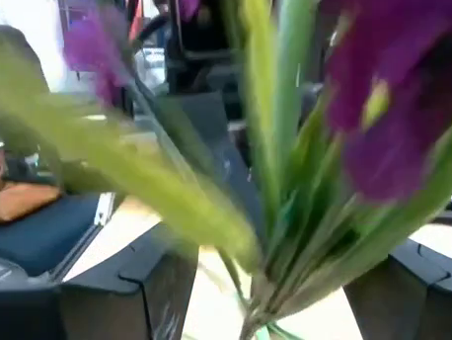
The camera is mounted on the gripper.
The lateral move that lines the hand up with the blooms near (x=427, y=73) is 1.8 centimeters right.
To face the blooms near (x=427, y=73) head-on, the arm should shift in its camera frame up.
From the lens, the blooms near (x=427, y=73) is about 4.6 centimeters away.
